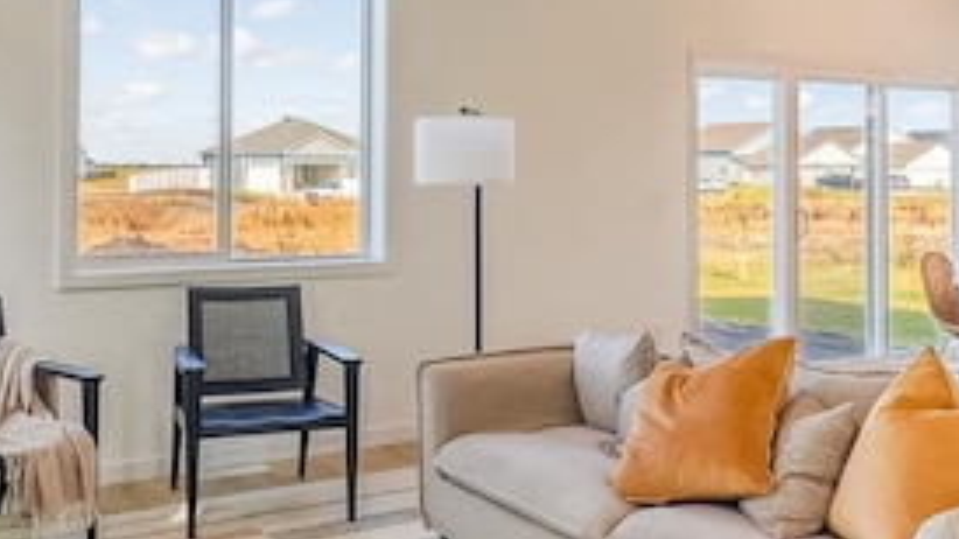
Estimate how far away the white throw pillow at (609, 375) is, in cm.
368.6
